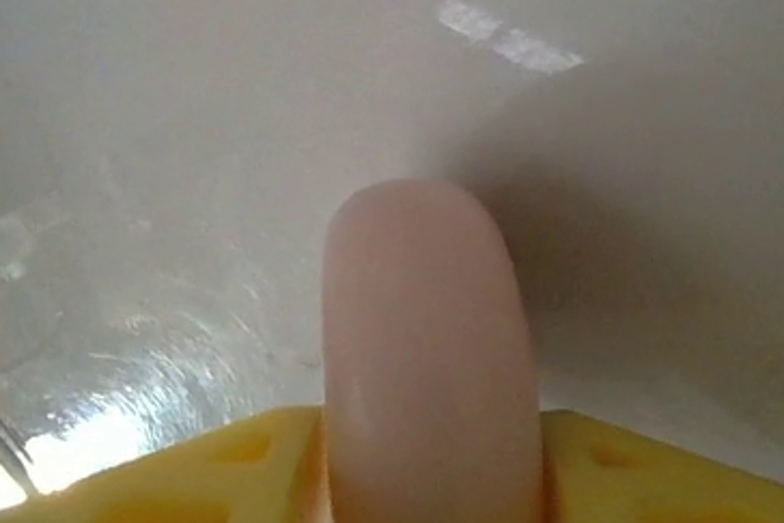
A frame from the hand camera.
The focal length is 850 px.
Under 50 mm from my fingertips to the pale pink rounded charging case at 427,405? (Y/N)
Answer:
Y
